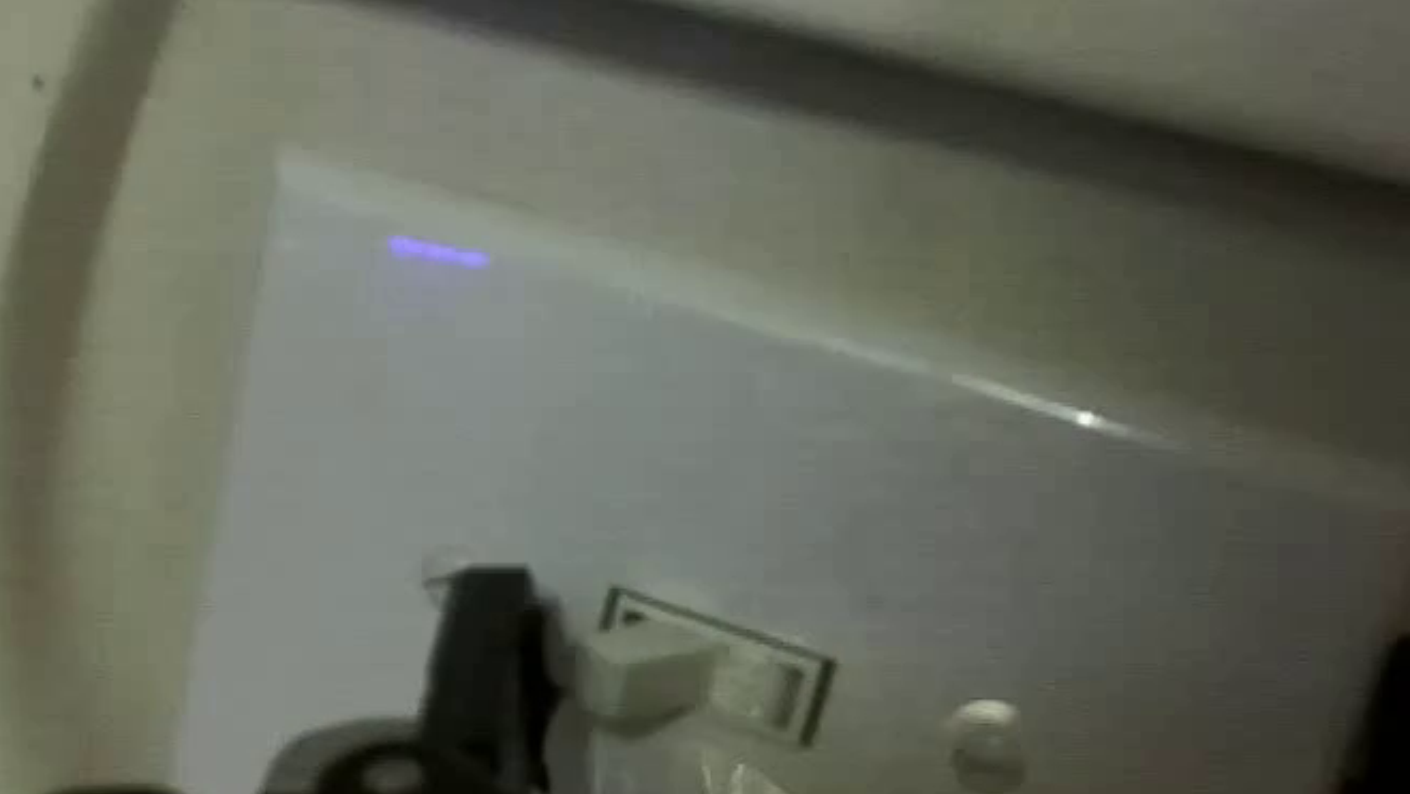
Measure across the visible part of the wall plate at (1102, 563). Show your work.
True size ≈ 12.0 cm
Opposite edges: (227, 482), (1345, 745)
Size in the image = √((1345 - 227)² + (745 - 482)²) = 1149 px
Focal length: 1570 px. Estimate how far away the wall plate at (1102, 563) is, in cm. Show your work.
Distance = focal length × true size / size in the image = 1570 × 12.0 / 1149 = 16.4 cm
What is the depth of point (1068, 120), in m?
0.148
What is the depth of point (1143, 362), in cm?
14.9
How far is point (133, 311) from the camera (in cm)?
18.0
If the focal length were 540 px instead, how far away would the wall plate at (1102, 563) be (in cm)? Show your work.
Distance = focal length × true size / size in the image = 540 × 12.0 / 1149 = 5.6 cm
